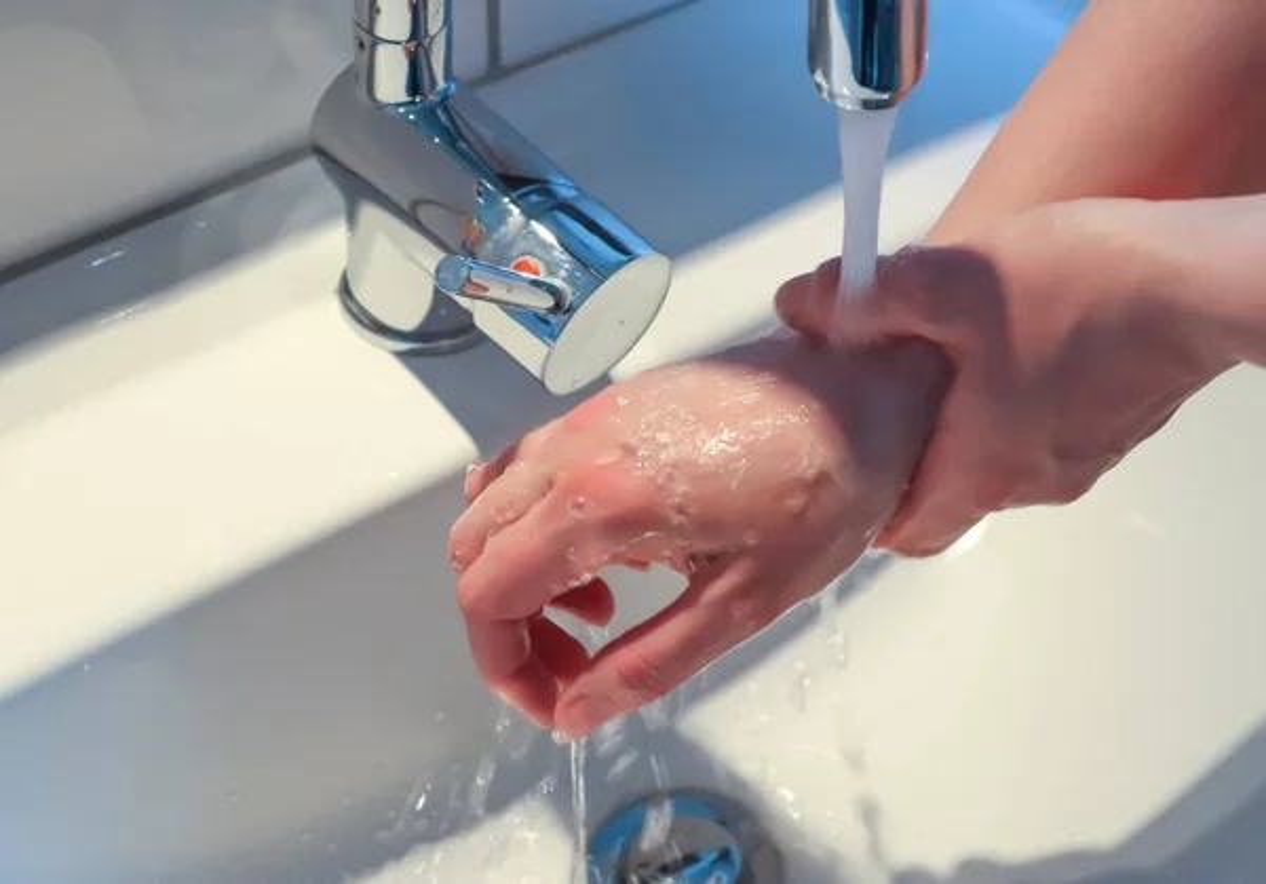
<question>Estimate the distance from the camera to the faucet base. Measure in centimeters. Tell me briefly.</question>
<answer>82.6 cm.</answer>
<question>distance camera the surface at (515, 577)
Measure in centimeters. Tell me briefly.</question>
<answer>I'd say 70.7 cm.</answer>
<question>Work out how far the faucet lever is from the camera's viewpoint. Measure in centimeters. Tell me briefly.</question>
<answer>Maybe 73.5 cm.</answer>
<question>How far does the surface at (347, 281) lie from the point of view of this shot? Measure in centimeters. Tell me briefly.</question>
<answer>Somewhere near 84.0 cm.</answer>
